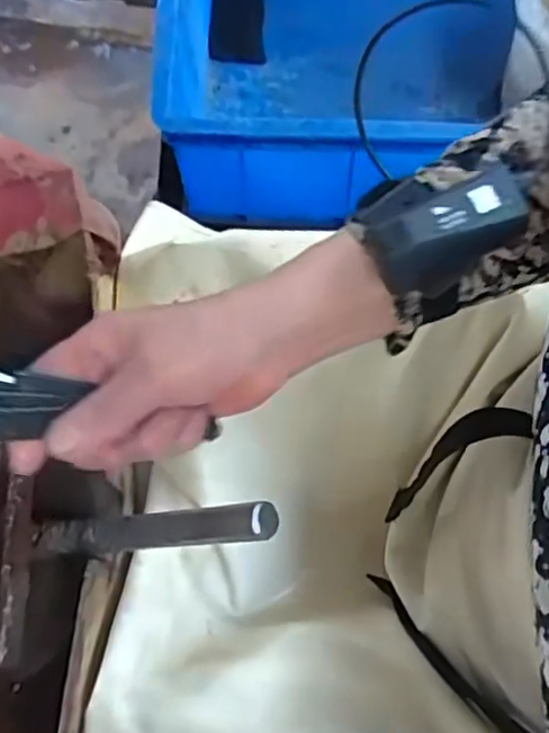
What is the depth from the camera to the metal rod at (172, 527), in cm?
39.2
